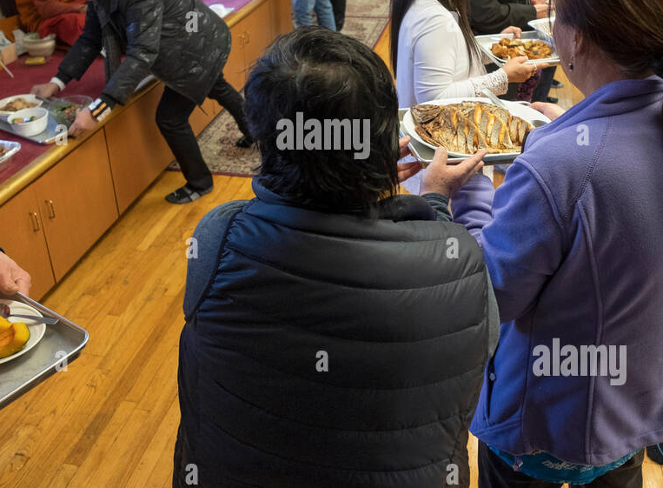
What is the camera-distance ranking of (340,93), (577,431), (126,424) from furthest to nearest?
(126,424)
(577,431)
(340,93)

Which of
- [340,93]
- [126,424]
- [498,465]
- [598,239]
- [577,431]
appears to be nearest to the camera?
[340,93]

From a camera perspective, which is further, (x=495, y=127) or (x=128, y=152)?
(x=128, y=152)

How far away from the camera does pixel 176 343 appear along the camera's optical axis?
2.54 meters

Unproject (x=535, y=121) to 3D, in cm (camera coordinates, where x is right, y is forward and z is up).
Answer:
(55, 175, 33)

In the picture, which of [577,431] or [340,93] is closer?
[340,93]

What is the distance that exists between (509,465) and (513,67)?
121 centimetres

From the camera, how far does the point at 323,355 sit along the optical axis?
844 mm

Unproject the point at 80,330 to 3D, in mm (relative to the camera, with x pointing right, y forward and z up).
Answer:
(-465, 1236, -159)

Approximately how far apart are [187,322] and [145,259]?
2121 mm

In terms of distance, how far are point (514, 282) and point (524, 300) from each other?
0.05 metres

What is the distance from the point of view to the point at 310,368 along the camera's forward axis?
2.81ft

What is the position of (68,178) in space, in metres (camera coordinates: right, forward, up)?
(-1.08, 2.68, 0.27)

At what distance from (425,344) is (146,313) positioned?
2.02m

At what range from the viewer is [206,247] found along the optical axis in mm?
879

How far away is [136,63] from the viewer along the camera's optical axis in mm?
2815

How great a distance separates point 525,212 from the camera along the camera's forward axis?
1014 mm

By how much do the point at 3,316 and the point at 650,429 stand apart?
123 cm

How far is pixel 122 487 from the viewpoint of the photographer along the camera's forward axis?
2.00m

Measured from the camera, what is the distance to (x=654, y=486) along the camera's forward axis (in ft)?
6.57

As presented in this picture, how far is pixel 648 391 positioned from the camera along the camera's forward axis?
1169 millimetres

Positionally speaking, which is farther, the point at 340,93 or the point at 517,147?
the point at 517,147

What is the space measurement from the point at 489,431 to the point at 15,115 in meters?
2.22
